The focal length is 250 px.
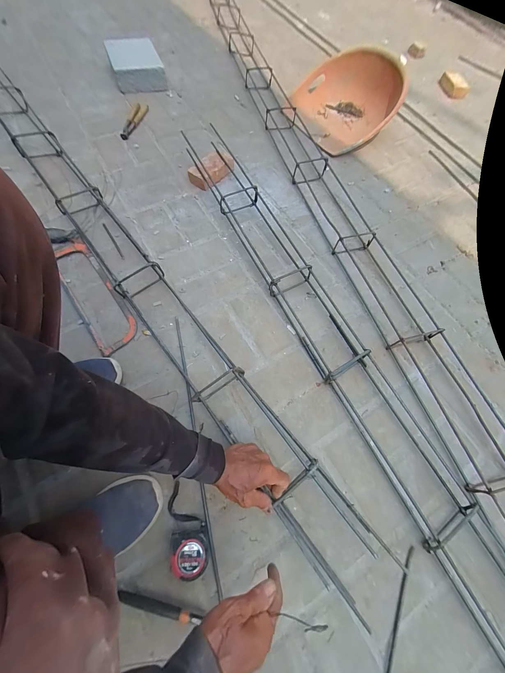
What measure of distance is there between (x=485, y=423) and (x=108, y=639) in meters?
0.771

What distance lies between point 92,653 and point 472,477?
2.297 ft

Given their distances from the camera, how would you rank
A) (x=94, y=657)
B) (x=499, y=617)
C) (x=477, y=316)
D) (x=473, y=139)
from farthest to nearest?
(x=473, y=139) → (x=477, y=316) → (x=499, y=617) → (x=94, y=657)

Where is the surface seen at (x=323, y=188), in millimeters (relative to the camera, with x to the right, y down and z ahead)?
(256, -533, 902)

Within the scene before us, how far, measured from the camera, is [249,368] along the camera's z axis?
0.616 meters

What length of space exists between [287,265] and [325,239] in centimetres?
17.0

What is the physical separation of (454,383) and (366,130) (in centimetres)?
107.3

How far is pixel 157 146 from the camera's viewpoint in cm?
91.3

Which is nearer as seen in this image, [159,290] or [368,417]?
[368,417]

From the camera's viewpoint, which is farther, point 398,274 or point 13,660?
point 398,274

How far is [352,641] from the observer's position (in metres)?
0.424

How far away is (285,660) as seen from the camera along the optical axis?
41.9cm

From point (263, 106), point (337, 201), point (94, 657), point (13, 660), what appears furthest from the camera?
point (263, 106)

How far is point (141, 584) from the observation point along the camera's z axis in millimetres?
445

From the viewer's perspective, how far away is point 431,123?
109.1 cm

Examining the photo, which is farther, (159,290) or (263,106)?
(263,106)

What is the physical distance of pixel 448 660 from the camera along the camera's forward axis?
0.429m

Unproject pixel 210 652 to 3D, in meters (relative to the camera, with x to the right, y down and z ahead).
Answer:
(-0.048, 0.357, 0.284)

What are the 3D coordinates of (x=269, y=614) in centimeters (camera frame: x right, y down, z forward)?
(2.2, 36.4, 32.9)

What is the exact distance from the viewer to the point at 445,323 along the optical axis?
2.257 ft

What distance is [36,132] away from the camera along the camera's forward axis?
0.828 m

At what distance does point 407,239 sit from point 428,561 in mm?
822

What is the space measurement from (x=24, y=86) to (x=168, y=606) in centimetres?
183.8
